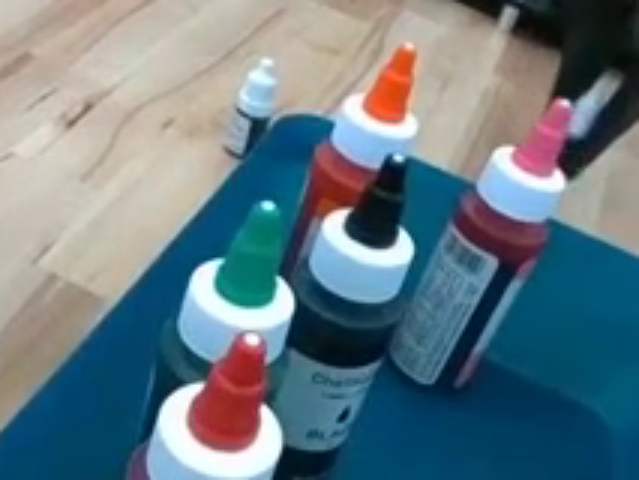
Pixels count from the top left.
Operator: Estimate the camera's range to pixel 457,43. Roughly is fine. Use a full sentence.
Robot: The camera's distance to pixel 457,43 comes out to 69cm.
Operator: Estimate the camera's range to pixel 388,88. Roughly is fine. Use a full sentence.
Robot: The camera's distance to pixel 388,88 comes out to 33cm.
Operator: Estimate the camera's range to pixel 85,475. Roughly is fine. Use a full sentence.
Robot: The camera's distance to pixel 85,475 comes out to 28cm.
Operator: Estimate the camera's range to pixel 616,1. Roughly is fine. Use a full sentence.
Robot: The camera's distance to pixel 616,1 comes out to 48cm.
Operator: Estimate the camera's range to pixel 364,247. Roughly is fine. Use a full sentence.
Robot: The camera's distance to pixel 364,247 comes out to 27cm.
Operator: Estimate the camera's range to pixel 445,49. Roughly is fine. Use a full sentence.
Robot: The camera's distance to pixel 445,49 comes out to 68cm.
